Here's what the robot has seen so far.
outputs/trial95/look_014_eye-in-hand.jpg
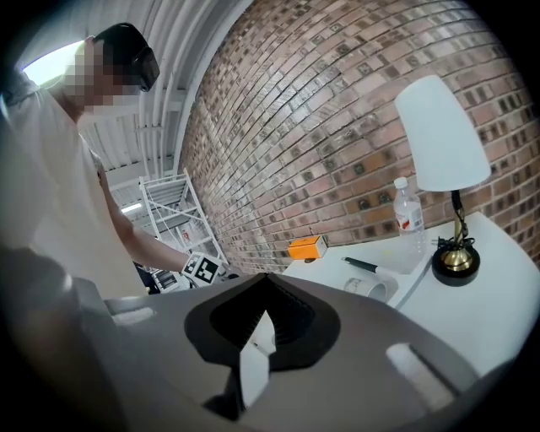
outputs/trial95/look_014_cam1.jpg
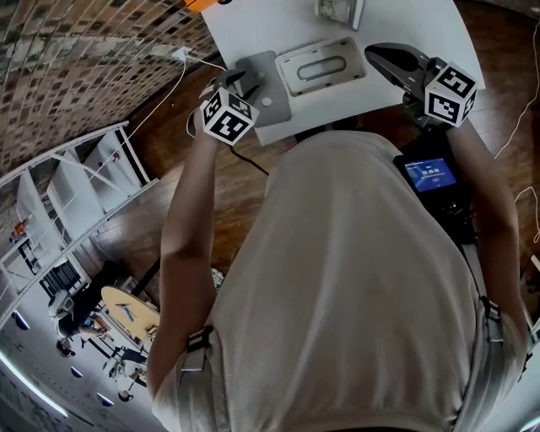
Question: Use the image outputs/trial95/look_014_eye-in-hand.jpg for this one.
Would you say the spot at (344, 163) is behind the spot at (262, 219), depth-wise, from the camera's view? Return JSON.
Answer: {"answer": false}

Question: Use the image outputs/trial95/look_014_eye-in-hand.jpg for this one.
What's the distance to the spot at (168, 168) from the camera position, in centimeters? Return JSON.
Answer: {"answer_cm": 196.2}

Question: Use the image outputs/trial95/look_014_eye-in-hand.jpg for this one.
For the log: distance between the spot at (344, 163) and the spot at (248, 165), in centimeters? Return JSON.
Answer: {"answer_cm": 54.3}

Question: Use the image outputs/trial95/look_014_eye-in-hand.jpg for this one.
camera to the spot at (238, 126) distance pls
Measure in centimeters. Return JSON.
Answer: {"answer_cm": 70.2}

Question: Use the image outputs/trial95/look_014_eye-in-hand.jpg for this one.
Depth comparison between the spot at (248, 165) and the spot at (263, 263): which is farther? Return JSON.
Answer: {"answer": "spot at (263, 263)"}

